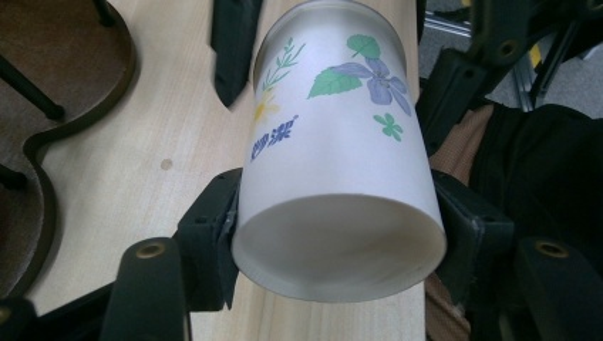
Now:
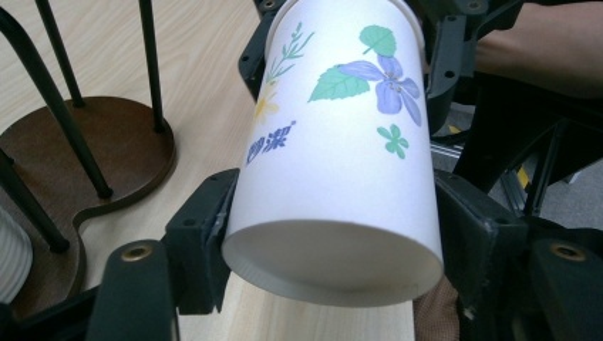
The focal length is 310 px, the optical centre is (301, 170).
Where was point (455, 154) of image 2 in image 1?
[465, 31]
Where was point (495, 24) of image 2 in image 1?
moved
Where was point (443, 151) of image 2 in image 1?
[450, 29]
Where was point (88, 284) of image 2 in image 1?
[65, 221]
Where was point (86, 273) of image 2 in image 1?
[57, 208]
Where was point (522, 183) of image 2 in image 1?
[533, 62]
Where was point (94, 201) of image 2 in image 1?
[44, 123]
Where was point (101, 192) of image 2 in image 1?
[49, 112]
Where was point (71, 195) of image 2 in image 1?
[12, 118]
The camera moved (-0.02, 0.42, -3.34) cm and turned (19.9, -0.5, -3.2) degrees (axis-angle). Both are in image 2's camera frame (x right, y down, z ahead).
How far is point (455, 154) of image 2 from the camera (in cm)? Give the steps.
Same point in image 1: (465, 31)
Lens distortion: small
With the camera's turn undone = (465, 31) rotated by (-19.9, 0.5, 3.2) degrees = (459, 155)
Parallax in x = 459 - 455 = 4 px, too small to triangulate
Depth by eye ≈ 132.8 cm
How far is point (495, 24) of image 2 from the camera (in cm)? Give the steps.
Same point in image 1: it moved, so can't triangulate
Depth by eye ≈ 12.8 cm
